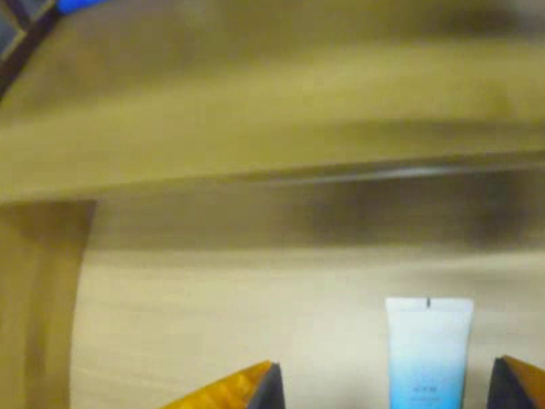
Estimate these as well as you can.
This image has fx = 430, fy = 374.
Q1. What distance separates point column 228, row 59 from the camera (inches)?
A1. 7.7 in.

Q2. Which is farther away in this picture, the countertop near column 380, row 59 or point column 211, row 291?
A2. Point column 211, row 291.

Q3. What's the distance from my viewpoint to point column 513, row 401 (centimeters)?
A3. 10.6 cm.

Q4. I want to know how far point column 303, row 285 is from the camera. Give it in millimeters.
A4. 232 mm.

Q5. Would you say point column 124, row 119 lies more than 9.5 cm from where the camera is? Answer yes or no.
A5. Yes.

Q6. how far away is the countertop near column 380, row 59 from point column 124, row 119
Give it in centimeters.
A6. 12.2 cm.

